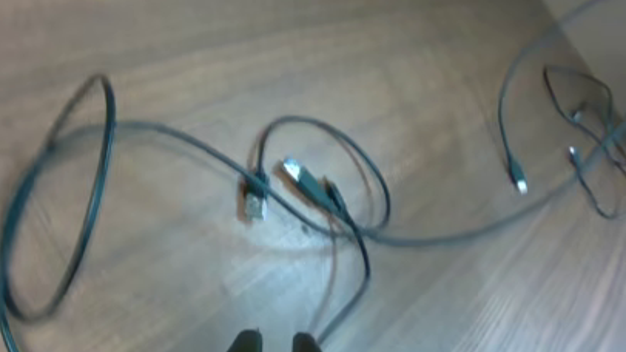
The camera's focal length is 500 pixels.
### Depth check: which is nearer the camera, point (x=430, y=34) or point (x=176, y=308)? Answer in a sentence.
Point (x=176, y=308) is the nearer one.

### Estimate depth: point (x=370, y=128). Give it in inches. Tell me briefly.
Maybe 17.0 inches.

### Which is nearest the camera out of point (x=302, y=33) and point (x=535, y=136)? Answer in a sentence.
Point (x=302, y=33) is closest.

### What depth would a depth sensor at the camera report for point (x=491, y=125) (inches)? Tell me briefly.
Close to 22.6 inches.

### How far is it from point (x=491, y=125) over to point (x=302, y=33) (inches)? Tell me briefly.
Around 10.3 inches, point to point.

### Work out how far point (x=443, y=99) is from the camera's viewpoint. Give it in inches. Tell me briefly.
Looks like 20.9 inches.

### Estimate the true distance between point (x=176, y=308) and point (x=430, y=34). Give it in inches. Tell me briefly.
About 17.3 inches apart.

